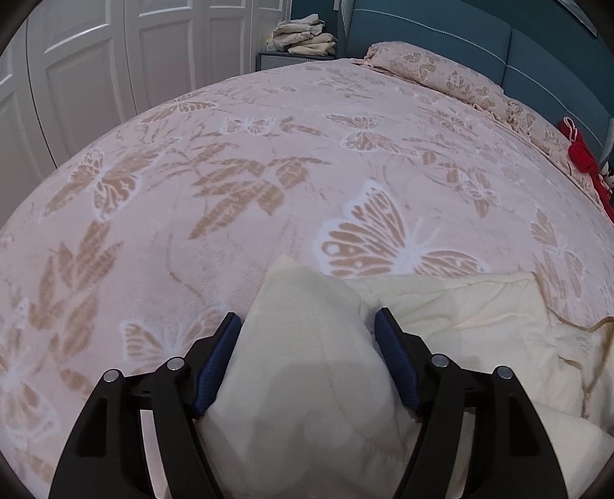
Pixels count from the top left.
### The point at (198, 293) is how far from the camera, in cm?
11.9cm.

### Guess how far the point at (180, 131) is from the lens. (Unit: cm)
23.1cm.

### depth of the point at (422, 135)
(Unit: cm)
30.8cm.

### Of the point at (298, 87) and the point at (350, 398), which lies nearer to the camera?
The point at (350, 398).

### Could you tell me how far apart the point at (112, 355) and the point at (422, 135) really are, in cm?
41.9cm.

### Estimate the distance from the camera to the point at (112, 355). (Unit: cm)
8.7cm.

